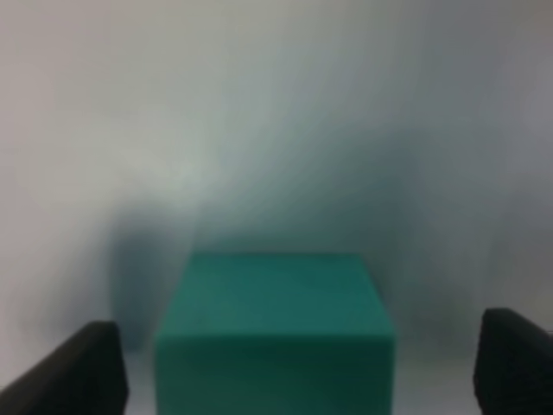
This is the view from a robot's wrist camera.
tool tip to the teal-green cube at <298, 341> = 20 millimetres
